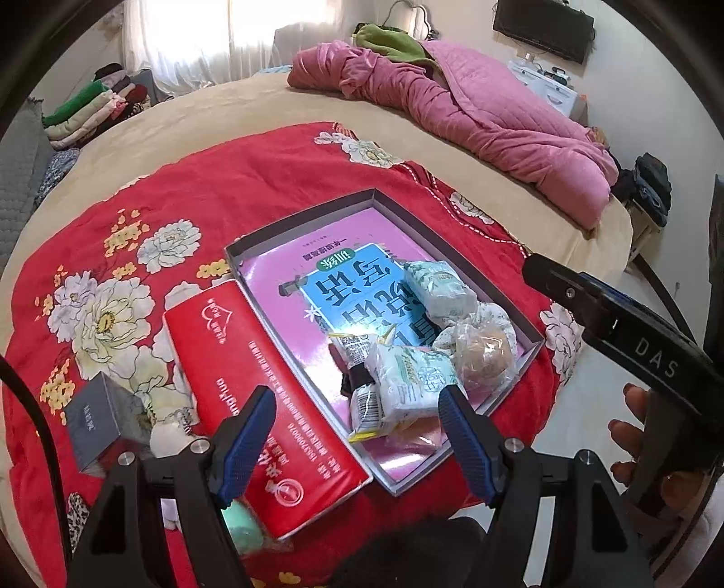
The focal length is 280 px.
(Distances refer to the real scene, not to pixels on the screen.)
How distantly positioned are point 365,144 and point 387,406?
0.505 meters

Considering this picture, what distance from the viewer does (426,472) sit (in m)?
0.183

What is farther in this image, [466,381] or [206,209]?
[206,209]

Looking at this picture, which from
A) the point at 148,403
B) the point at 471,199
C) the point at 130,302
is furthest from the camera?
the point at 471,199

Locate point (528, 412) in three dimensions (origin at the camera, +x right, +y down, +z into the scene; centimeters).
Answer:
(18.4, 10.4, 25.0)

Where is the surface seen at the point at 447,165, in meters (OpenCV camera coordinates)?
(0.190, -0.326, 0.514)

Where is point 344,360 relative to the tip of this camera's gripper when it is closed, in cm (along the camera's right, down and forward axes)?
(-1.3, 0.3, 10.8)

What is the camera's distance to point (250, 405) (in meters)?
0.101

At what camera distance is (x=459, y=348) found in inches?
9.38

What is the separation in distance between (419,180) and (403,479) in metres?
0.441

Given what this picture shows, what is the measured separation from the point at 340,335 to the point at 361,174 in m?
0.298

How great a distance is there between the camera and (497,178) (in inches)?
20.02

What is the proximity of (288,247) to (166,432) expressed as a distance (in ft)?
0.805

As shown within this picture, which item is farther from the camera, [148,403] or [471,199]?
[471,199]

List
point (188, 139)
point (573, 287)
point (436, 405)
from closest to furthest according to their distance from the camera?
point (573, 287)
point (436, 405)
point (188, 139)

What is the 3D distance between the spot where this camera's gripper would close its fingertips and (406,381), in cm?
6.6

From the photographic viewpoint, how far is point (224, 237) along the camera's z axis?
0.338 m

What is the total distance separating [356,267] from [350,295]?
0.041 m

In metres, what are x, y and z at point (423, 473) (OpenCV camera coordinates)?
(0.049, 0.121, 0.186)

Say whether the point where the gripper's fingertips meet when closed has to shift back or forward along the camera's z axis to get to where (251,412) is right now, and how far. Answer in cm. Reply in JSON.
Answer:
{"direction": "back", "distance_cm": 3.3}

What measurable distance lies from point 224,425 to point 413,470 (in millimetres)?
177

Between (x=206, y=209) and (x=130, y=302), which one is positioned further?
(x=206, y=209)

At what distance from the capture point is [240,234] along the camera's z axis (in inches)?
13.49

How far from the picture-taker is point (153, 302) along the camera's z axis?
0.882 feet

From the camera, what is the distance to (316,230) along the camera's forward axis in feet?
1.124

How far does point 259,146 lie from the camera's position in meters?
0.460

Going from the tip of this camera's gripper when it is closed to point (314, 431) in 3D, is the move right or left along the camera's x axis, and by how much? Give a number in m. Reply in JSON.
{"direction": "left", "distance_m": 0.026}
